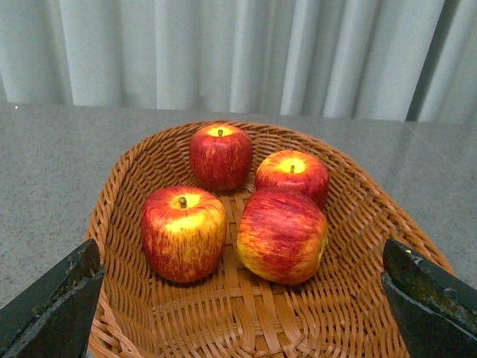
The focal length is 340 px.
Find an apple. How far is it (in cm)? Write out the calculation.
Position in the image: (283, 226)
Edge pixels: (267, 279), (296, 191)
Size in pixels = √((296 - 267)² + (279 - 191)²) = 93 px
Physical size ≈ 7.0 cm
Depth = focal length × physical size / size in pixels = 340 × 7.0 / 93 = 25.6 cm
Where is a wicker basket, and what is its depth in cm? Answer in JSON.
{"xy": [232, 321], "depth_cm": 23.9}
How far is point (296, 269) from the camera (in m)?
0.243
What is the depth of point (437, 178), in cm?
45.3
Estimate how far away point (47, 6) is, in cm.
61.4
